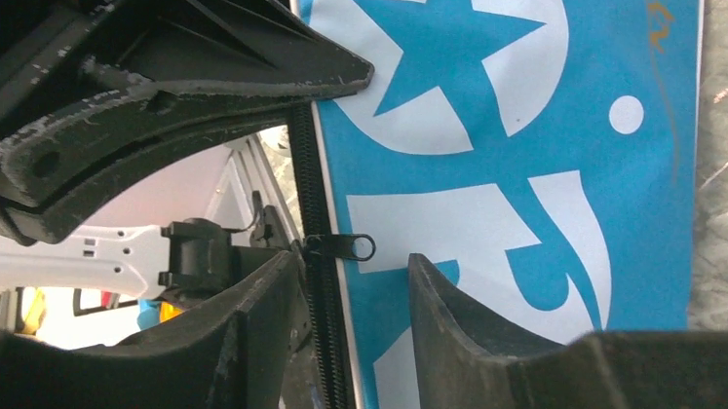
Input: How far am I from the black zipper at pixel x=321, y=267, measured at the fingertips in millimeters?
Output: 14 mm.
